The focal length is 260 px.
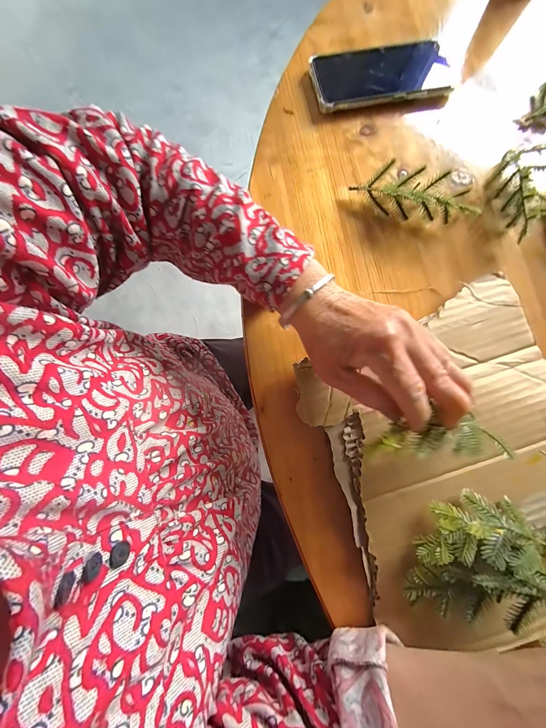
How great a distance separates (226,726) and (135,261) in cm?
33.7

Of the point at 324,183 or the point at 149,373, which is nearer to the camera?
the point at 149,373

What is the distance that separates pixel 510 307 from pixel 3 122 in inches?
16.24

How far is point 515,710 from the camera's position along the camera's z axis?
147mm

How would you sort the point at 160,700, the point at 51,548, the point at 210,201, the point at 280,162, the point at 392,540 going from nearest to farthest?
the point at 51,548
the point at 160,700
the point at 210,201
the point at 392,540
the point at 280,162

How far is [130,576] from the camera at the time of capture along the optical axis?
15.7 cm

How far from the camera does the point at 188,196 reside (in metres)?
0.202

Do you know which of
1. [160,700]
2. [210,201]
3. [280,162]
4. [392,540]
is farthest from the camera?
[280,162]

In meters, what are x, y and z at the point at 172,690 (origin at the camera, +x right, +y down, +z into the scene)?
(-0.057, 0.186, 0.150)

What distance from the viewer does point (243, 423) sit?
0.358 m

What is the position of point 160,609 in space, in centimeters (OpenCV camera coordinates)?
(-6.6, 14.5, 15.6)

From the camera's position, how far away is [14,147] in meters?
0.148

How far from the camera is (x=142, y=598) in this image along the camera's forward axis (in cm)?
15.6

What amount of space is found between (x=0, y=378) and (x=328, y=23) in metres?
0.539

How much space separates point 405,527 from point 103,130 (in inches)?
14.97

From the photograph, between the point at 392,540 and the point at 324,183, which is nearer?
the point at 392,540

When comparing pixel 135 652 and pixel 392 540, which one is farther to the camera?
pixel 392 540

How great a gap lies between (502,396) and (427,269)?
0.478 feet

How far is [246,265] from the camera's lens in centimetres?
20.4

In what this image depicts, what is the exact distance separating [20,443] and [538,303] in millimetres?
448

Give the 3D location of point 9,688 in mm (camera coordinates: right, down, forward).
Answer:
(-90, 111, 90)

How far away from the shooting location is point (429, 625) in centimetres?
20.7

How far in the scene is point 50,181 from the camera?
157 mm
